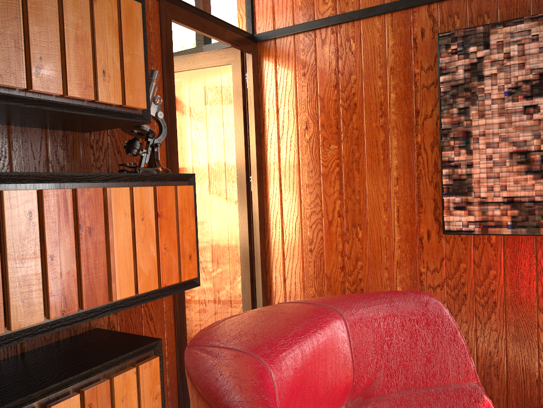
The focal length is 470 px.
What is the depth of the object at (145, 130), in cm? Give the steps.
Edge pixels: (152, 69), (152, 173)
Actual span ~ 34.1 cm
Span in pixels = 173 - 69 = 104 px
Depth = focal length * actual span / span in pixels = 470 * 34.1 / 104 = 154.1 cm
